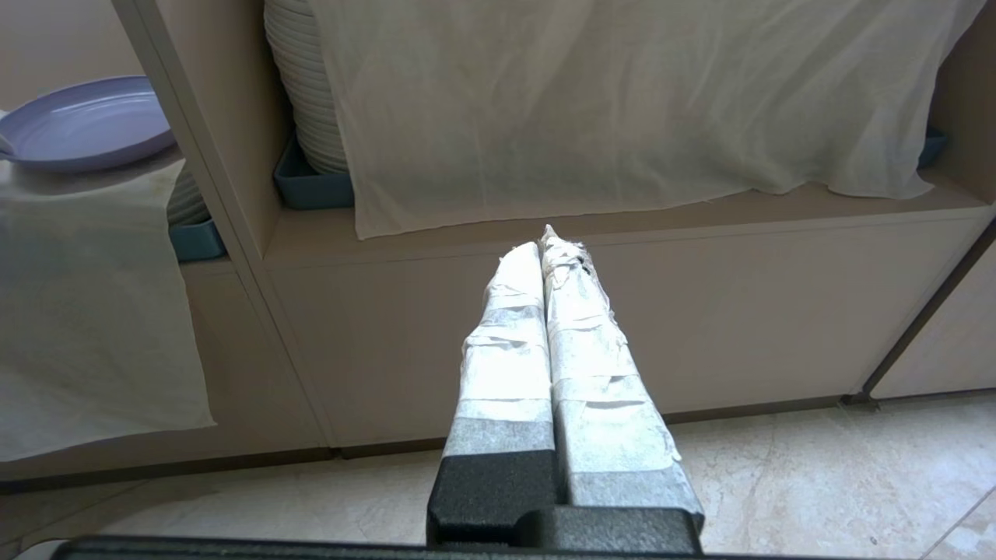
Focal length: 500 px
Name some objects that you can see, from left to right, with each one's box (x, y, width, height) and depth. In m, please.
purple plate: [0, 75, 175, 98]; 0.551 m
white cloth: [0, 151, 214, 309]; 0.506 m
white plate stack: [167, 166, 43, 60]; 0.473 m
blue tray: [168, 219, 58, 43]; 0.479 m
white plate stack: [264, 0, 84, 173]; 0.459 m
blue tray: [273, 134, 81, 76]; 0.534 m
white cloth: [311, 0, 673, 239]; 0.500 m
blue tray: [917, 126, 31, 44]; 0.573 m

